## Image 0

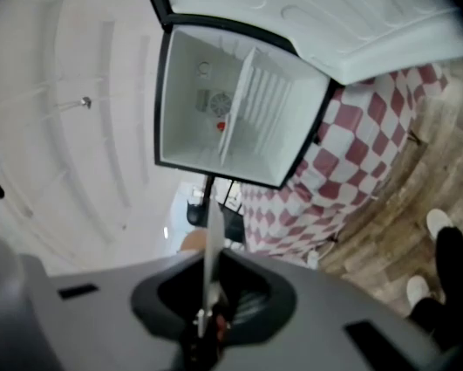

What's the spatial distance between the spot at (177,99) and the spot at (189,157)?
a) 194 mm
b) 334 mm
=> a
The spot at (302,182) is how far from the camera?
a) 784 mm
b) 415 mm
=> b
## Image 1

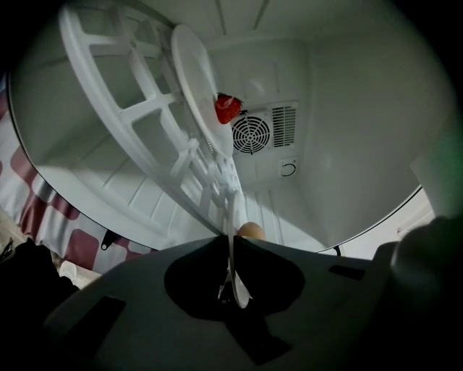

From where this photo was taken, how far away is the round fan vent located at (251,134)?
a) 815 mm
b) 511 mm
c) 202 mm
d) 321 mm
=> c
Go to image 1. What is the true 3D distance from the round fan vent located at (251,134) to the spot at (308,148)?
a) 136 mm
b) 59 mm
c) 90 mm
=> a
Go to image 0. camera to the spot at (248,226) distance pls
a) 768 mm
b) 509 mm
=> a
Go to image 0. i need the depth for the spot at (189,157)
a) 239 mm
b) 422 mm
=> b
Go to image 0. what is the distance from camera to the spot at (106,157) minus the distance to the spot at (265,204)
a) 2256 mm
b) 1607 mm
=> b
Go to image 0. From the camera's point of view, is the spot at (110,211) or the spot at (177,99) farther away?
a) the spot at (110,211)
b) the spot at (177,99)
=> a
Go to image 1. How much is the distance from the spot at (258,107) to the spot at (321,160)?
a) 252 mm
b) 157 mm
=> b
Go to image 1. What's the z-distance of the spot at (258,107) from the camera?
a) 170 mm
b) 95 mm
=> a
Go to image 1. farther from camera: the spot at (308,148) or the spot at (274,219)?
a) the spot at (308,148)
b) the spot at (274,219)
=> b
